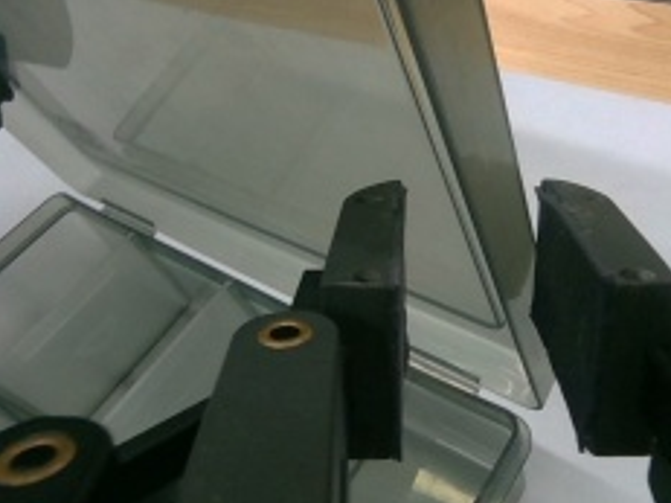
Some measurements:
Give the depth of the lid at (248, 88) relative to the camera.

11.6 centimeters

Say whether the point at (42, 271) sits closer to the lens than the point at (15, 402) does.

No

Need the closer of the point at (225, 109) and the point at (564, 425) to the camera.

The point at (225, 109)

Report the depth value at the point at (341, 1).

7.9 centimeters

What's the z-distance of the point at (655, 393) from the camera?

7.5 centimeters

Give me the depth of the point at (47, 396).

21.7 centimeters

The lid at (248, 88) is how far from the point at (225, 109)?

2.0 centimeters

